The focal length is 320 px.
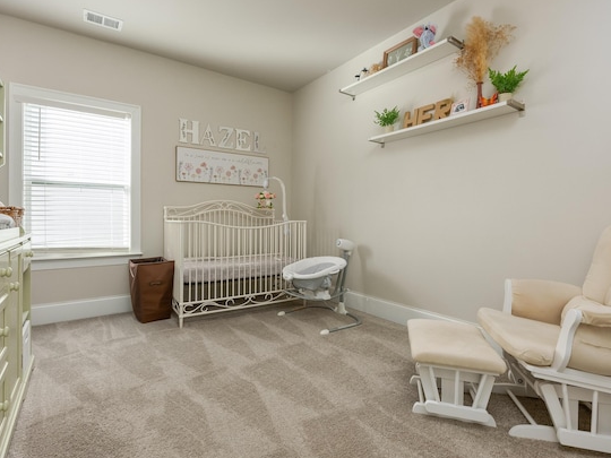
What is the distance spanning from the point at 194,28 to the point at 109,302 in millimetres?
2518

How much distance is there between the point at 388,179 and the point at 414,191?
290 millimetres

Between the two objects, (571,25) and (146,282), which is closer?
(571,25)

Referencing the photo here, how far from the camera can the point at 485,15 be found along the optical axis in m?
2.19

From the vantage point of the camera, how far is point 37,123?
8.38 ft

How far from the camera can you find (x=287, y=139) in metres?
3.99

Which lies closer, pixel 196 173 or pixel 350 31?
pixel 350 31

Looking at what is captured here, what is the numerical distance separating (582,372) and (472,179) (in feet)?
4.53

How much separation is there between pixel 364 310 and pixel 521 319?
1.57 m

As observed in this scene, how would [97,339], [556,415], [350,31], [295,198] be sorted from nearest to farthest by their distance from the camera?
1. [556,415]
2. [97,339]
3. [350,31]
4. [295,198]

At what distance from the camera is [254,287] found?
9.85ft

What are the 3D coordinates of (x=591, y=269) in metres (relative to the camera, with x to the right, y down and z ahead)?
(1.45, 0.21, 1.68)

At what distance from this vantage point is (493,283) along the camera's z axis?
2.22 metres

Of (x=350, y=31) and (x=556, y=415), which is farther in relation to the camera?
(x=350, y=31)

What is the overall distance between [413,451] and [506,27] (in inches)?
97.6

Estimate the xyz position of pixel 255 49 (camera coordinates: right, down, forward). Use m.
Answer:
(-0.48, -1.70, 2.98)

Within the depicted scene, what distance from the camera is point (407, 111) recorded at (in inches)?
106

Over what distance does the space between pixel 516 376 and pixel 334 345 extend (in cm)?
106

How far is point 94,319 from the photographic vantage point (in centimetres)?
273

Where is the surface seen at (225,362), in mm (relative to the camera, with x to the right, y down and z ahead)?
(-501, 832, 1976)

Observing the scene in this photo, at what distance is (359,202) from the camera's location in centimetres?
316

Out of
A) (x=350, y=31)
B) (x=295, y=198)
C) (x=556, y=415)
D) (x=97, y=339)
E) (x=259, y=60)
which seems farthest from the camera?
(x=295, y=198)

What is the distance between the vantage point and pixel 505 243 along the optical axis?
2.15 m
